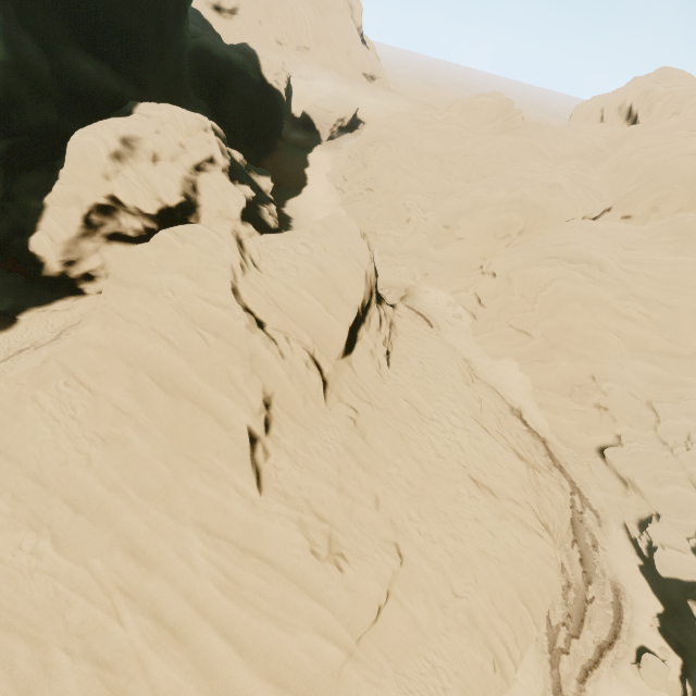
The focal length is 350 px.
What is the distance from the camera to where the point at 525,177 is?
3309cm

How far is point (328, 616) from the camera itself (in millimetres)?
9312

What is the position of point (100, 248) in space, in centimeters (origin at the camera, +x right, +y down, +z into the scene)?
(-1857, -747, 2612)

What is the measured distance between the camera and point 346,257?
18047 millimetres

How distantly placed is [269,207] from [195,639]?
3594 centimetres

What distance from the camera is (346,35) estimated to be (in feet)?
251

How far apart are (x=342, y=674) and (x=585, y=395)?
24.7 m

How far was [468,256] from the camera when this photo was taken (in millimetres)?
35750

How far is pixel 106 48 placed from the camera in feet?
101

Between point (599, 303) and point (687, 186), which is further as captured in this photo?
point (687, 186)

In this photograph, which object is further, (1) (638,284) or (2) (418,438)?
(1) (638,284)

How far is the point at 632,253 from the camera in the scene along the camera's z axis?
2719cm

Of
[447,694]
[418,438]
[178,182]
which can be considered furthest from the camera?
[178,182]

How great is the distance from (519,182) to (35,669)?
137ft

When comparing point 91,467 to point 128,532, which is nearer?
point 128,532

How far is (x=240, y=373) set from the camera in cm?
1220

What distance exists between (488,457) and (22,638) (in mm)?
16950

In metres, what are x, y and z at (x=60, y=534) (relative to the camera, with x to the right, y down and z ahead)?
(-8.52, 5.52, 10.30)

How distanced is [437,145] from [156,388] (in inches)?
1624

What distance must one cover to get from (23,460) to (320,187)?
46722 mm

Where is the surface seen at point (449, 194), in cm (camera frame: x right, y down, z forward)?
(1132, -1713, 3875)

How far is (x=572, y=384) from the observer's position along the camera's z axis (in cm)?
2623

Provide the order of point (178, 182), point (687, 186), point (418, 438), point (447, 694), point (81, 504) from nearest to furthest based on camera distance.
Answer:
point (447, 694) < point (81, 504) < point (418, 438) < point (178, 182) < point (687, 186)
